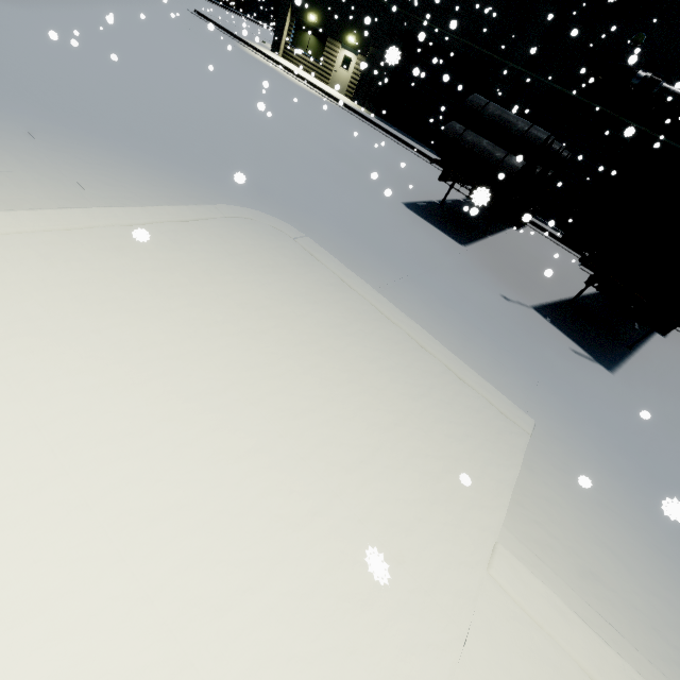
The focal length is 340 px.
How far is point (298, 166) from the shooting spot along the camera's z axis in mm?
8977

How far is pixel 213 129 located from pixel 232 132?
0.55 metres

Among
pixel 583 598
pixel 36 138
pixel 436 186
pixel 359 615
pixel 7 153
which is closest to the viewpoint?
pixel 359 615

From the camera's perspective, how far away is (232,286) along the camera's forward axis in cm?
393

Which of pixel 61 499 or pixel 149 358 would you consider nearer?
pixel 61 499

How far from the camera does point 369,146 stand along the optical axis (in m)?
15.0

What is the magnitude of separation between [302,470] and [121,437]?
130 cm

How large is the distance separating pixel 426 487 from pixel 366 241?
536 cm

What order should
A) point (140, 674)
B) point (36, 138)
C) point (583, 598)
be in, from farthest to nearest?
point (36, 138) > point (583, 598) > point (140, 674)

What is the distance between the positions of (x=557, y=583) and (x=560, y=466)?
67.3 inches

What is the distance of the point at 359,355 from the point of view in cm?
396

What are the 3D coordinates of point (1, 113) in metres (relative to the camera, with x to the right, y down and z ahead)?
(-5.10, -3.42, 5.13)

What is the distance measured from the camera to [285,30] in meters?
23.3

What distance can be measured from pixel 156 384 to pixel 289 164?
7.85 metres

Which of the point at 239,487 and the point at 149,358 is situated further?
the point at 149,358

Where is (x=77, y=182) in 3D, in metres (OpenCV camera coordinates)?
(-3.86, -2.31, 4.98)

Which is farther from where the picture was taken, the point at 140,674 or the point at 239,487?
the point at 239,487

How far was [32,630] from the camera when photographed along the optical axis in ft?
5.22

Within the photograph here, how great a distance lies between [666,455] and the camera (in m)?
5.77

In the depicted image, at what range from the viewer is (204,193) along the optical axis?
586 cm

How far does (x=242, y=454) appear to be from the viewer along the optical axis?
2.59 meters

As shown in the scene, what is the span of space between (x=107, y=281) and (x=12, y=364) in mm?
1157

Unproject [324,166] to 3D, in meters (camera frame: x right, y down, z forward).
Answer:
(-0.45, -5.09, 9.96)
